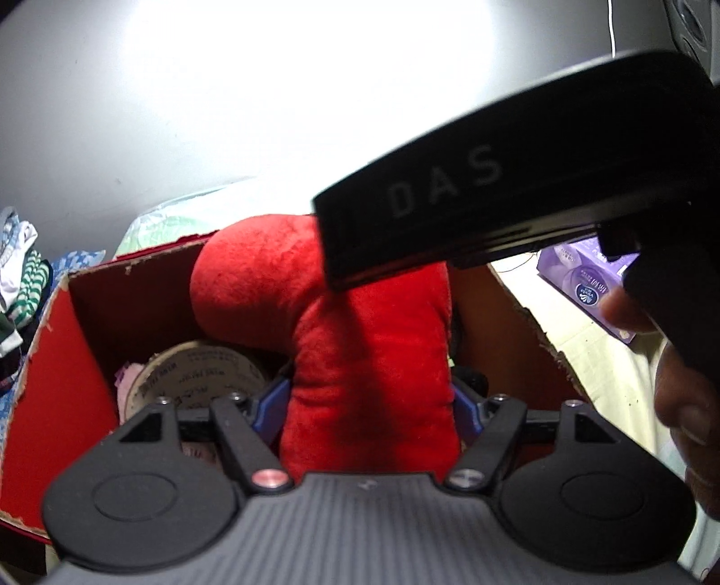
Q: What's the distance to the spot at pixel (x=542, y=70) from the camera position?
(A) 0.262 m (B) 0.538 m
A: B
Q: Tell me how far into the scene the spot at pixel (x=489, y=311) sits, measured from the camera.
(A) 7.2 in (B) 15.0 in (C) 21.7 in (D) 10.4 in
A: A
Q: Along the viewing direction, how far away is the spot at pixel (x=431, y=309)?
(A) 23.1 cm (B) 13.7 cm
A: B
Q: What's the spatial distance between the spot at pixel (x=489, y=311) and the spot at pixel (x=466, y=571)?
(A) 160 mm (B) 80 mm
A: A
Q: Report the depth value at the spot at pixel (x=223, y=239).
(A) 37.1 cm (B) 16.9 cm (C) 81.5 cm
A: B
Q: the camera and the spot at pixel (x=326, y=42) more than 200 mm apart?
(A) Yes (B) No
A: A
